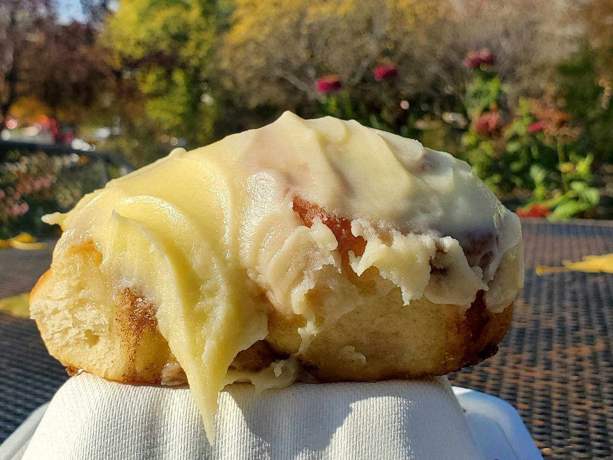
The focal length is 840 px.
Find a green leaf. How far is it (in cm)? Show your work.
Location: (568, 209)
Opposite edges: (550, 215), (585, 204)
Size in the image = √((585 - 550)² + (215 - 204)²) = 37 px
Actual size ≈ 7.0 cm
Distance = focal length · actual size / size in the image = 840 · 7.0 / 37 = 158.9 cm
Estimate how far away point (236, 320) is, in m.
0.545
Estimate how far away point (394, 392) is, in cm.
55.2
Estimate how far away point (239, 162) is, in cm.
56.2
